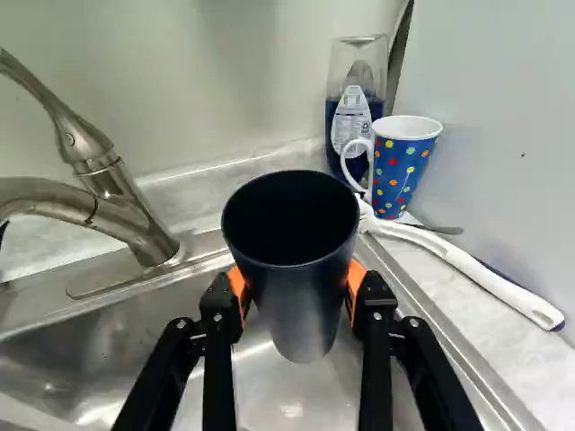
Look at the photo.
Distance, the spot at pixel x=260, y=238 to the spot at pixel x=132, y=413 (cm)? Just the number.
9.8
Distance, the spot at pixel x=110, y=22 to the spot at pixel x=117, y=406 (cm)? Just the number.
53.5
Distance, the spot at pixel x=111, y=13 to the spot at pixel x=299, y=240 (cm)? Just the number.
33.2
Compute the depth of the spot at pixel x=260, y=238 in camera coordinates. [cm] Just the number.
14.4
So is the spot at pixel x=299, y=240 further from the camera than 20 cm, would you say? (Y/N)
N.
